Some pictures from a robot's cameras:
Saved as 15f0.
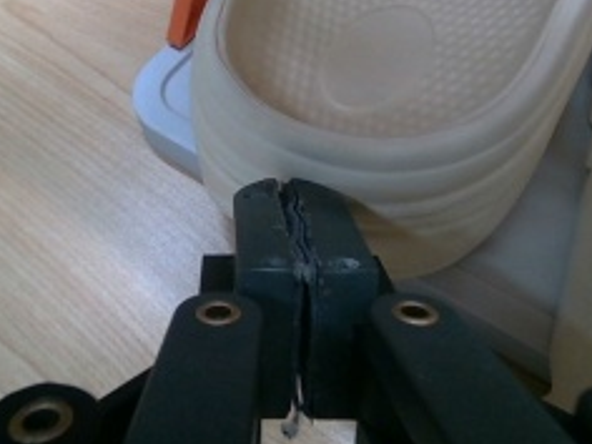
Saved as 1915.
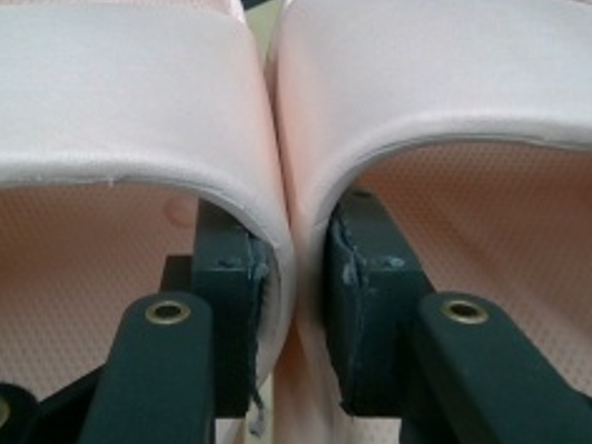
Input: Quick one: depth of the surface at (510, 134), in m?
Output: 0.085 metres
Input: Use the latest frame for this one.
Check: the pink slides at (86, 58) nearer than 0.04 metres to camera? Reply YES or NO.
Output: NO
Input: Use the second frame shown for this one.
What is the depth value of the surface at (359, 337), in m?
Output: 0.076 metres
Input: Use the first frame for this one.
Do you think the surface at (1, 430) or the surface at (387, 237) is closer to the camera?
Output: the surface at (1, 430)
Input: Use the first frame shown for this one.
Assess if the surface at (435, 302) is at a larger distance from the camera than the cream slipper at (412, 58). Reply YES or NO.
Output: NO
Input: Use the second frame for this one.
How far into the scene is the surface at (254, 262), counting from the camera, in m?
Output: 0.082 metres
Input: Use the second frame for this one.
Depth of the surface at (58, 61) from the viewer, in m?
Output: 0.089 metres
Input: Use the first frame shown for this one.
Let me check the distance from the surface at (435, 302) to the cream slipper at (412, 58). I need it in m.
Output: 0.061 metres
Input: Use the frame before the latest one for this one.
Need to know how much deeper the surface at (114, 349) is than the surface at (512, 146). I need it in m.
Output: 0.048 metres
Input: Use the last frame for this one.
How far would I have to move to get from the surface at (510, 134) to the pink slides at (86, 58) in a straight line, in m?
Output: 0.071 metres
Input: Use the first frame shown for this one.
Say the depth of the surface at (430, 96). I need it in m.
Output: 0.110 metres
